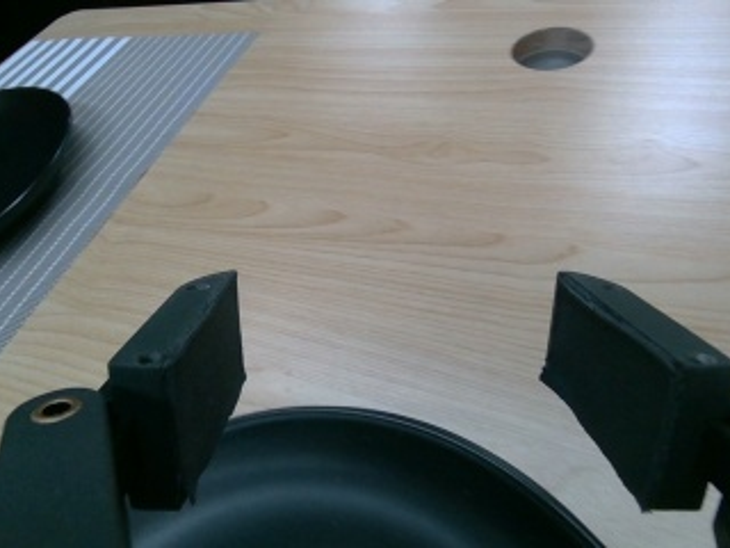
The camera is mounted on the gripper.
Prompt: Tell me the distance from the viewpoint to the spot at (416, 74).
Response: Roughly 12.9 inches

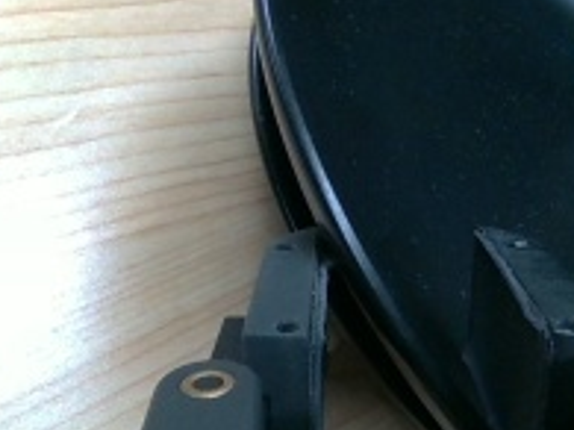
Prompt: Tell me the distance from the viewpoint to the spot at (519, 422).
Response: Roughly 3.2 inches

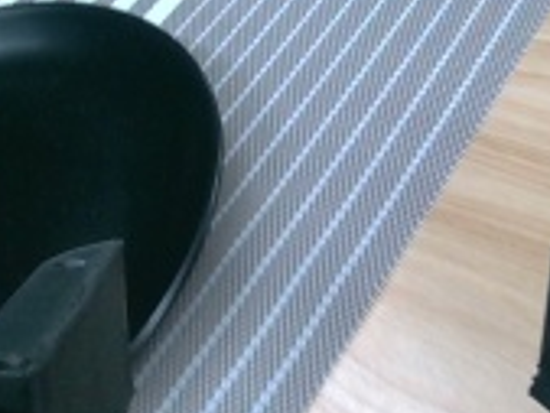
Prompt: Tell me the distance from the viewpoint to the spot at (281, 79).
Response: Roughly 10.6 inches

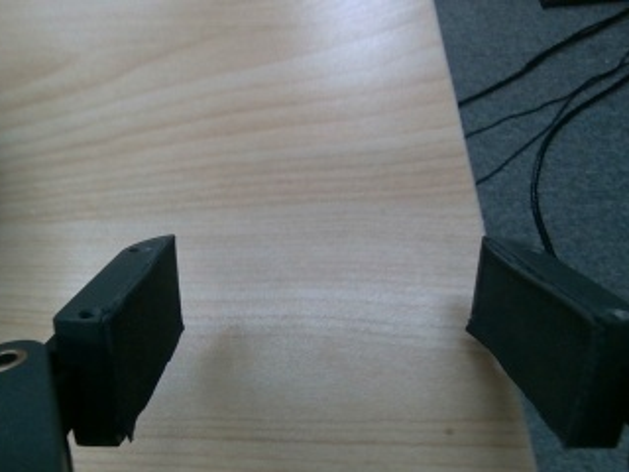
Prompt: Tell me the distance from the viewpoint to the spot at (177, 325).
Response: Roughly 4.2 inches

